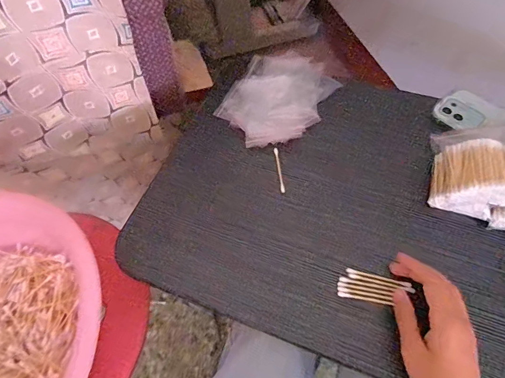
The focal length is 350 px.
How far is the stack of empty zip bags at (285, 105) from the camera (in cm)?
55.0
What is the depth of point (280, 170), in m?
0.477
